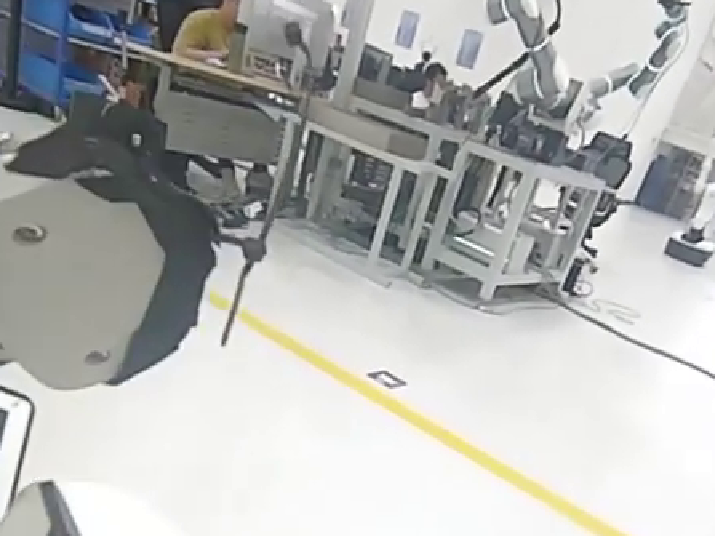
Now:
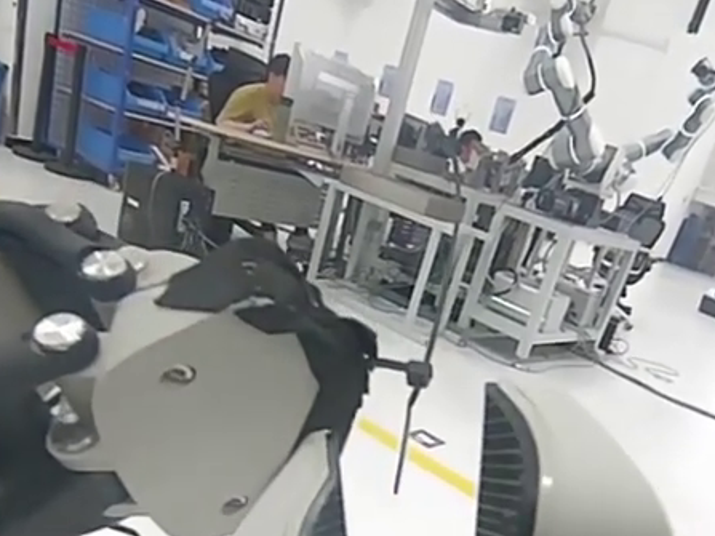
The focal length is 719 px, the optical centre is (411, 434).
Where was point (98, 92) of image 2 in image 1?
[39, 15]
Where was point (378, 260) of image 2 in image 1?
[340, 199]
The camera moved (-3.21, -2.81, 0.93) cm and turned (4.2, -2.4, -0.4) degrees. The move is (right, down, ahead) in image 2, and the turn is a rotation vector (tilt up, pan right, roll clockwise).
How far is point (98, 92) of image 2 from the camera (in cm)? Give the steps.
Same point in image 1: (39, 15)
Lens distortion: small
Corrected for the turn = (39, 15) rotated by (-4.2, 2.4, 0.4) degrees = (92, 88)
Parallax in x = 92 - 98 = -6 px, too small to triangulate
Depth: about 450.7 cm
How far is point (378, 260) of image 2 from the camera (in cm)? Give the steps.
Same point in image 1: (340, 199)
Lens distortion: small
Corrected for the turn = (340, 199) rotated by (-4.2, 2.4, 0.4) degrees = (373, 256)
Parallax in x = 373 - 378 = -5 px, too small to triangulate
Depth: about 427.6 cm
